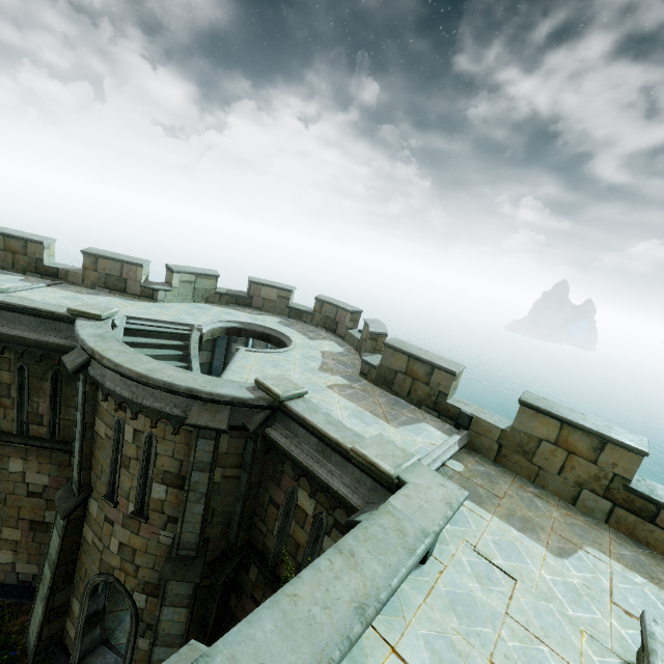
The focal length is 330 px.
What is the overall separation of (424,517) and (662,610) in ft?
13.2

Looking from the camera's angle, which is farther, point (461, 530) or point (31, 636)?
point (31, 636)

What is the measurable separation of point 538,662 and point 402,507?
7.23ft

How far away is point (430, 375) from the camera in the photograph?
9.39 metres

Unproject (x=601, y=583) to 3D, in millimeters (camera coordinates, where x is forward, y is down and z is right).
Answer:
(5434, 4118, 4406)

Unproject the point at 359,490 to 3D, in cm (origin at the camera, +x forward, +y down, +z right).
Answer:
(655, 312, 54)

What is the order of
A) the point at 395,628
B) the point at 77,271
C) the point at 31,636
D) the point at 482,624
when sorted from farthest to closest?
the point at 77,271
the point at 31,636
the point at 482,624
the point at 395,628

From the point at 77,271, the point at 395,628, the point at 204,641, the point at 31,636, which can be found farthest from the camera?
the point at 77,271

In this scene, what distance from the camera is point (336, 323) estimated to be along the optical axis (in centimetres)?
1533

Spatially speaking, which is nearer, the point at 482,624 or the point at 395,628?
the point at 395,628

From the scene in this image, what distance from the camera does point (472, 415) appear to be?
8656mm

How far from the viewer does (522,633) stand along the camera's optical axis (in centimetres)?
428

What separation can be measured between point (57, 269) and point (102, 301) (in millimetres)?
2809

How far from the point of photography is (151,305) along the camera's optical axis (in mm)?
13109

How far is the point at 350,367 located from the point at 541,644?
8.18 metres

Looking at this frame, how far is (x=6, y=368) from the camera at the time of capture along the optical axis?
1029 cm

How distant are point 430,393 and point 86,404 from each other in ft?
30.6

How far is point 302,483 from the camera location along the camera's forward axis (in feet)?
25.5

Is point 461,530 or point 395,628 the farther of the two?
point 461,530

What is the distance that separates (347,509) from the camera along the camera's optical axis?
6.79 meters

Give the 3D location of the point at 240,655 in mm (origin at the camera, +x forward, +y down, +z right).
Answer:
(2896, 2820, -801)

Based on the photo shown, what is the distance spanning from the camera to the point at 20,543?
11.4 meters

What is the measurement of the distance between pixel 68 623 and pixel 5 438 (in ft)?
20.1
